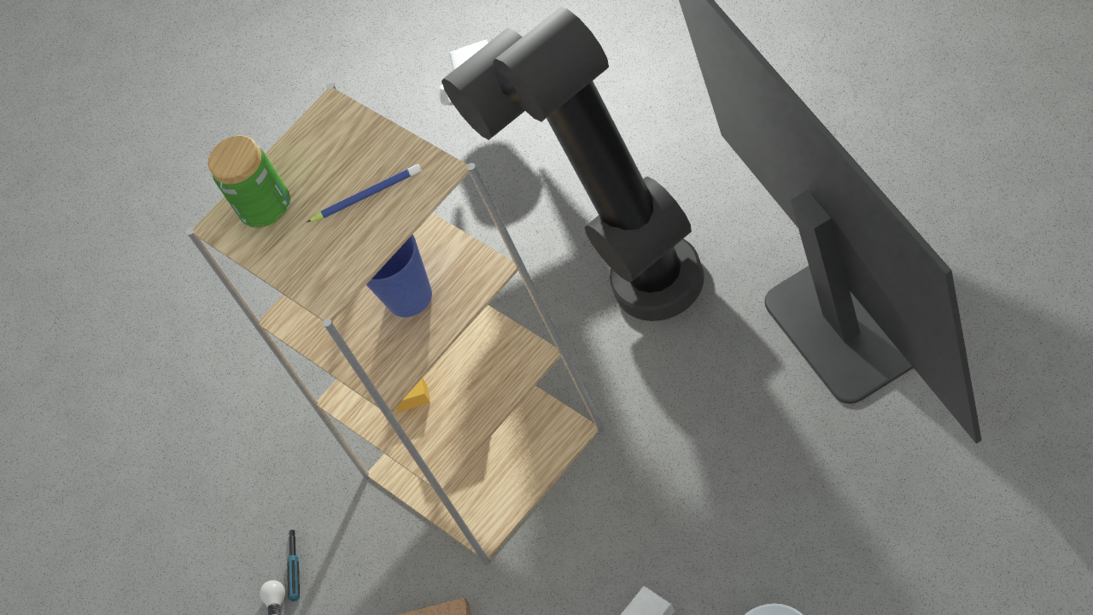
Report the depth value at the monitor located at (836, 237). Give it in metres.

From the lens, the monitor located at (836, 237) is about 2.45 m away.

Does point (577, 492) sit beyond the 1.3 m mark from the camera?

Yep

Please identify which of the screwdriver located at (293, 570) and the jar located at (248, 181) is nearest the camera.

In the comparison between the screwdriver located at (293, 570) and the jar located at (248, 181), the closer to the camera is the jar.

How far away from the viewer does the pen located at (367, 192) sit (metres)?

Along the camera's viewing axis, the pen located at (367, 192) is 2.20 m out.

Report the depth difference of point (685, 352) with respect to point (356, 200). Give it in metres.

In this image, point (685, 352) is behind point (356, 200) by roughly 0.50 m.

